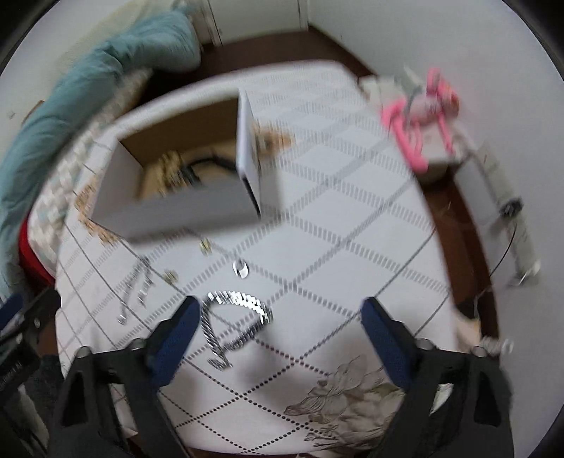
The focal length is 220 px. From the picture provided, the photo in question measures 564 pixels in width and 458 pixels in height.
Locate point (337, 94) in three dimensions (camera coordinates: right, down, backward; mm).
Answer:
(87, -224, -273)

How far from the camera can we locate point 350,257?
0.631 feet

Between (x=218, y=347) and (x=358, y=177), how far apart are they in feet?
0.727

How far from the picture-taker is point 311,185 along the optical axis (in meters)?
0.221

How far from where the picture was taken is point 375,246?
193 mm

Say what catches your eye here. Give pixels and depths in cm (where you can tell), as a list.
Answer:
- thin silver chain [130,289]
- silver link bracelet [234,319]
- white cardboard box [176,208]: 17.7 cm

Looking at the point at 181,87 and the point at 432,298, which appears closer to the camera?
the point at 432,298

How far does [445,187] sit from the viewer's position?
64.7cm

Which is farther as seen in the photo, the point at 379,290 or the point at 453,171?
the point at 453,171

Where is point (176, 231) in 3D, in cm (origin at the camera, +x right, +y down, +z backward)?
(-11.4, -0.9, -22.0)

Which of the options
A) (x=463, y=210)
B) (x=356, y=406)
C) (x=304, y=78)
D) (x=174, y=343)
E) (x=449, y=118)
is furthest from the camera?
(x=463, y=210)

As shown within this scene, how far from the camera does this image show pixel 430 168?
55.5 cm

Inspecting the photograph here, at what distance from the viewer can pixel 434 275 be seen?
0.175 meters

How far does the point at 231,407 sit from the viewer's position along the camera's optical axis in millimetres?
154

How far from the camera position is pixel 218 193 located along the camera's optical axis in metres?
0.167

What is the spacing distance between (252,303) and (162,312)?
99 millimetres

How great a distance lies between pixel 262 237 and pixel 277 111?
188mm

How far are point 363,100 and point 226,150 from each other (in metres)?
0.218
